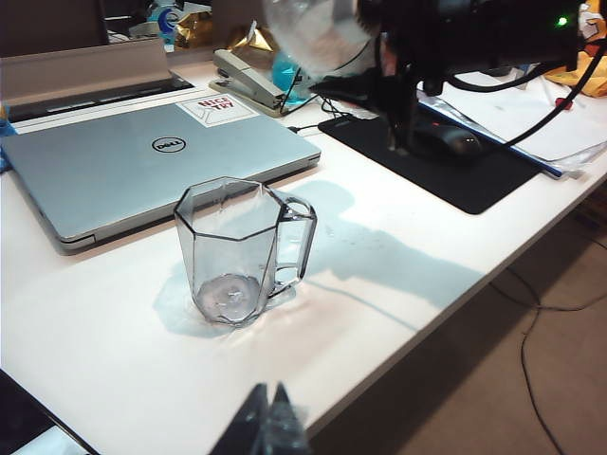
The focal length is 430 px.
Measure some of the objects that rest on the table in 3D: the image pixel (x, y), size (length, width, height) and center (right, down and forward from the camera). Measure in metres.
- clear glass mug: [244, 243], [0.094, 0.075, 0.102], [-0.053, 0.022, 0.354] m

